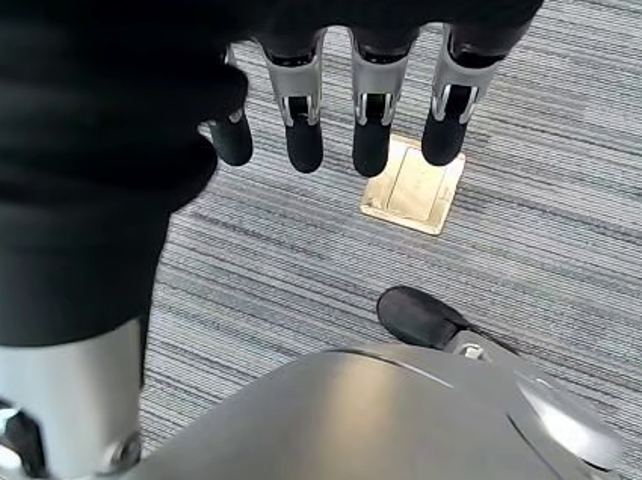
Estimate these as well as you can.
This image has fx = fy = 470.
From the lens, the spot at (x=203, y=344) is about 22.9 in away.
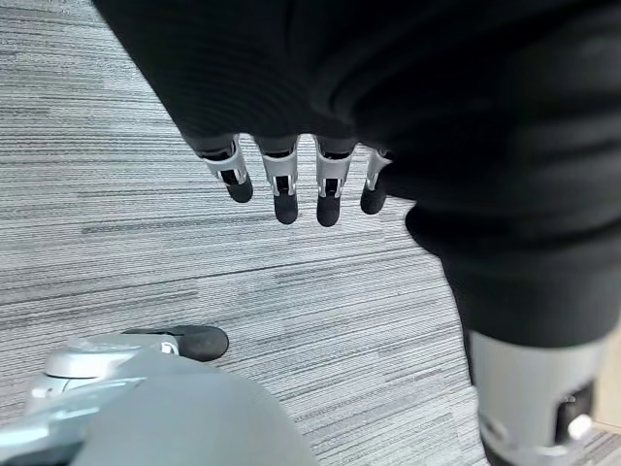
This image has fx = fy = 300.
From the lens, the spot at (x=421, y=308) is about 27.2 in away.
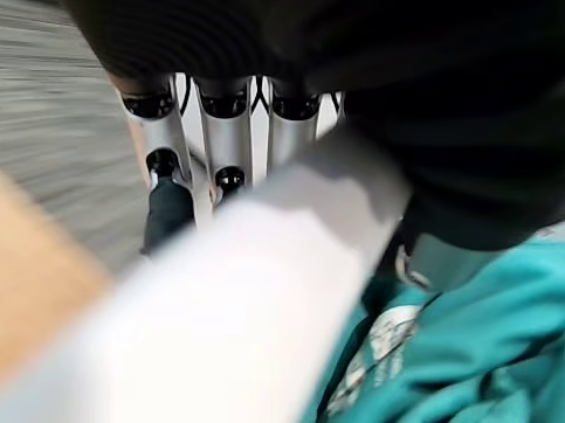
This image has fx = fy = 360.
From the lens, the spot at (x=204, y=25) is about 2.7 in away.
